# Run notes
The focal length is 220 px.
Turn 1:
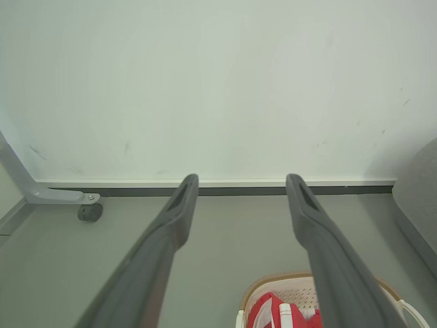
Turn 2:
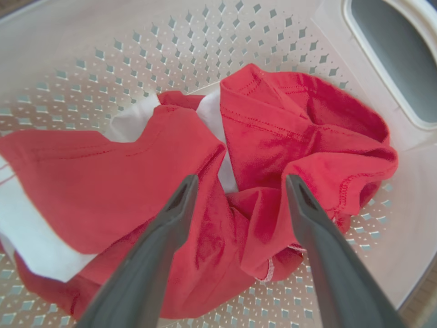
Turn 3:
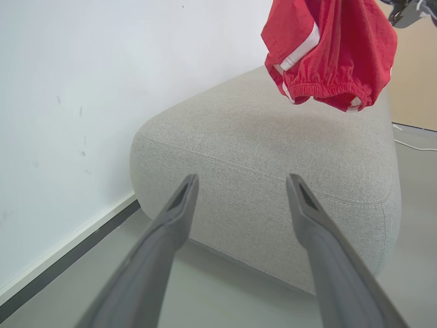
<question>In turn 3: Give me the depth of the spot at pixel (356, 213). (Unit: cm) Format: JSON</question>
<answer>{"answer_cm": 31.0}</answer>
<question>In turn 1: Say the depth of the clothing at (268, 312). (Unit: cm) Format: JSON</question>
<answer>{"answer_cm": 37.4}</answer>
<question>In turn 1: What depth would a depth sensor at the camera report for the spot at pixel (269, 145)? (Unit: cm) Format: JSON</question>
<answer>{"answer_cm": 65.3}</answer>
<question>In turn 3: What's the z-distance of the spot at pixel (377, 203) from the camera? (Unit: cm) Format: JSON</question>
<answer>{"answer_cm": 30.9}</answer>
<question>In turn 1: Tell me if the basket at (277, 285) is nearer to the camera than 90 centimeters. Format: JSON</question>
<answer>{"answer": true}</answer>
